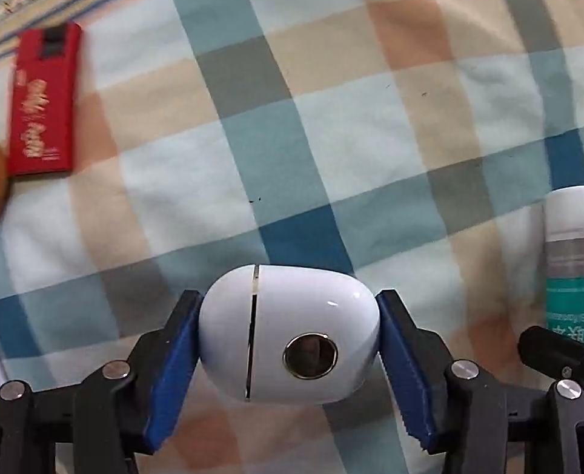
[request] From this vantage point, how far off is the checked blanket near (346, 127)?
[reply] It's roughly 0.144 m from the lens.
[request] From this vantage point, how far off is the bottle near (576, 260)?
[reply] It's roughly 0.127 m from the lens.
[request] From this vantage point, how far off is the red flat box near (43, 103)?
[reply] It's roughly 0.130 m from the lens.
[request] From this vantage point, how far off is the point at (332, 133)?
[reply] It's roughly 0.144 m from the lens.
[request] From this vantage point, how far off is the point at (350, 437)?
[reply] It's roughly 0.157 m from the lens.
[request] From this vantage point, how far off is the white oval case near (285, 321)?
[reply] It's roughly 0.104 m from the lens.
